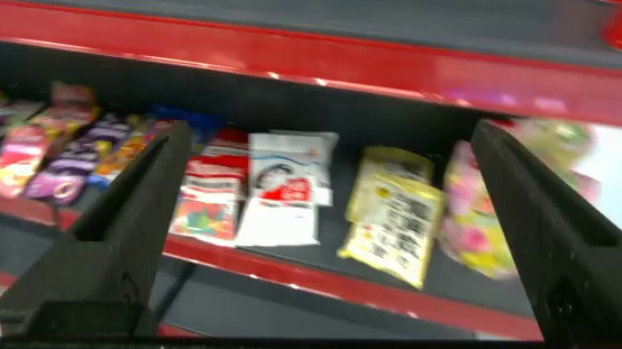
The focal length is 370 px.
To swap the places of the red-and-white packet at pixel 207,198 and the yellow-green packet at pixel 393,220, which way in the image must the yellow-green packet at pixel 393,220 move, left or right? Left
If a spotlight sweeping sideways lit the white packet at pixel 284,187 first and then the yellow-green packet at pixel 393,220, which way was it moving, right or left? Right
